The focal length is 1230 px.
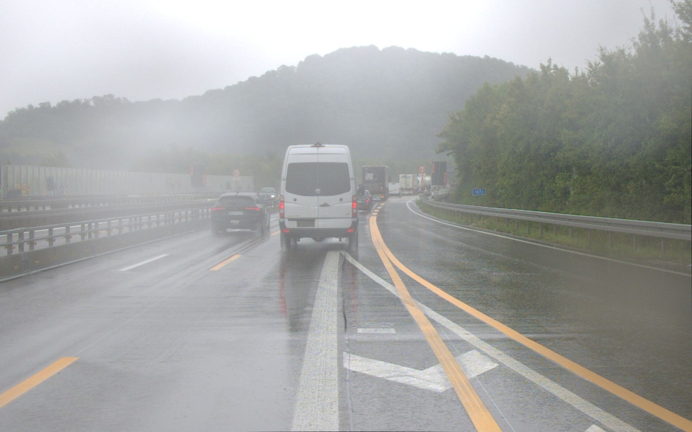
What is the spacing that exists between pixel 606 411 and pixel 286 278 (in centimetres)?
2197

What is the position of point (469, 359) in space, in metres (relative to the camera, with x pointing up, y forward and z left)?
(-1.34, 11.25, -1.14)

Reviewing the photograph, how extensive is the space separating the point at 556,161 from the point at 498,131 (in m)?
20.6

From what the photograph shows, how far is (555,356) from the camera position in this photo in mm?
11275

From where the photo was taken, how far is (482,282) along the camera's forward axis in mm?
51221

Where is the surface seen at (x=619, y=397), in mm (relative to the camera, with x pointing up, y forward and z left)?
(-1368, 9136, -2041)

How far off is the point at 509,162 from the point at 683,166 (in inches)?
1398

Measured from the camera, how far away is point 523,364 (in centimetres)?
1074

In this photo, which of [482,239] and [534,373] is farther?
[482,239]

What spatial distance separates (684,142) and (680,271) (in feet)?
47.7

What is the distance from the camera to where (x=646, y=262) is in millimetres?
26321

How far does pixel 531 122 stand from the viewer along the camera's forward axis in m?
59.2

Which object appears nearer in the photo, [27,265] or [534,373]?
[534,373]

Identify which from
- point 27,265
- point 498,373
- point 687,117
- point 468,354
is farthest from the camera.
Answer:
point 687,117

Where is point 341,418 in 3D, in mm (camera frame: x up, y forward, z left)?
(-1371, 8242, 17)

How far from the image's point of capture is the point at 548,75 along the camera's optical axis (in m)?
58.6

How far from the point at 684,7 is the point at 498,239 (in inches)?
683

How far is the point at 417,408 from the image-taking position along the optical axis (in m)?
8.81

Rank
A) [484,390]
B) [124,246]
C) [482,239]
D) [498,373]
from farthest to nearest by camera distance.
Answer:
[482,239] > [124,246] > [498,373] > [484,390]

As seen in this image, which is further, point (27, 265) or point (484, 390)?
point (27, 265)

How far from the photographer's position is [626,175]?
41.1 m

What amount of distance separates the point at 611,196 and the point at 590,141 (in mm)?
7682

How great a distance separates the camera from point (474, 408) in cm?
876
